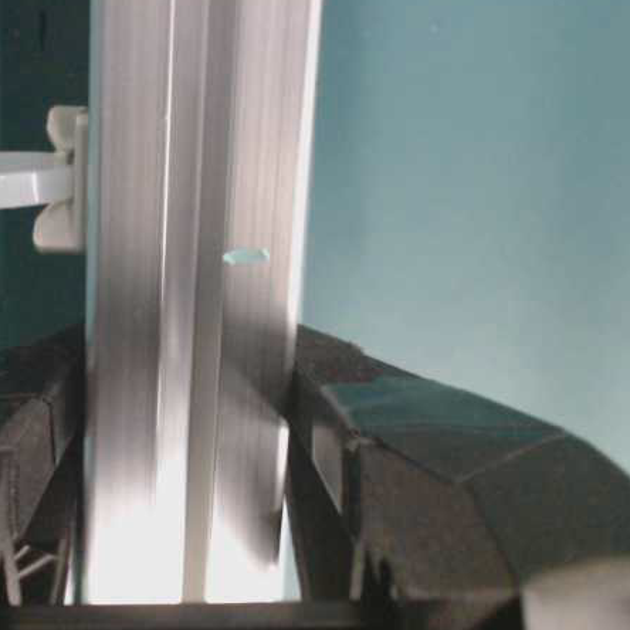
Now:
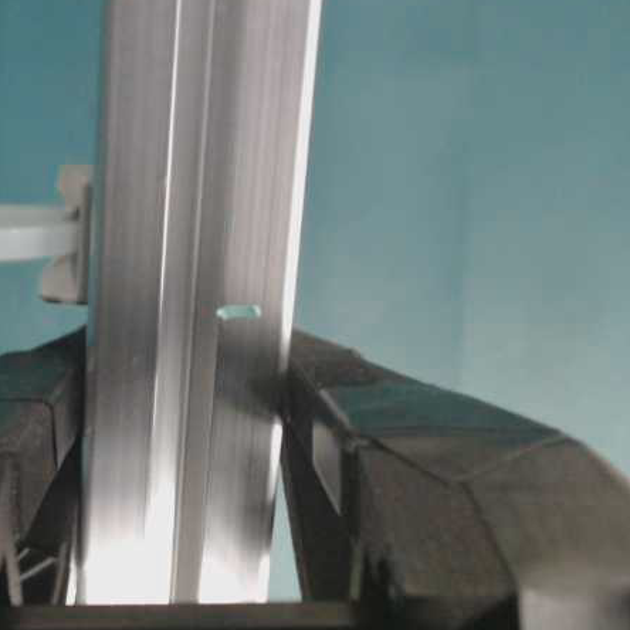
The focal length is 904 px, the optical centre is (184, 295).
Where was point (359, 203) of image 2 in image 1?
out of view
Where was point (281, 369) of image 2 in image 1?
moved
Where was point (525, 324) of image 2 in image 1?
out of view
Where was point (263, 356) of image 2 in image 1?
moved
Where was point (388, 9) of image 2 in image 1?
out of view
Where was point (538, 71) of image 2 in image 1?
out of view
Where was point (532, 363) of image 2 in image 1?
out of view
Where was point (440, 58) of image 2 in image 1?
out of view
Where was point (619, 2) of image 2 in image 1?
out of view
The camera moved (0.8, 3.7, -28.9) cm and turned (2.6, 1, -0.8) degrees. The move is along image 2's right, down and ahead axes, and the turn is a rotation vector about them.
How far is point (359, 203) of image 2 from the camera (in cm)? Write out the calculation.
In image 1: out of view, so can't triangulate
Depth ≈ 48.2 cm
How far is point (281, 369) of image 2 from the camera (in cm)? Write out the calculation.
In image 1: it moved, so can't triangulate
Depth ≈ 12.8 cm
